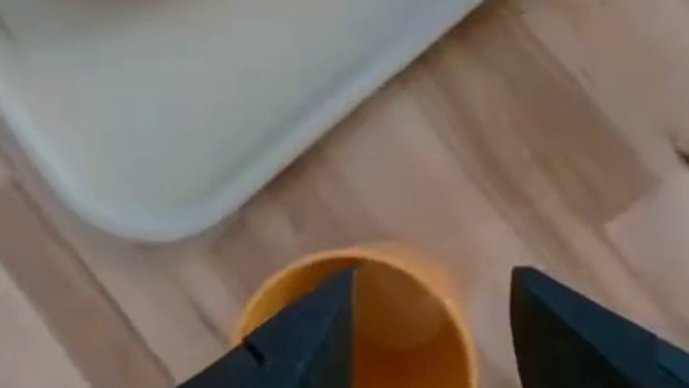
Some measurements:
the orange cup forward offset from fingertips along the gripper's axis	133 millimetres
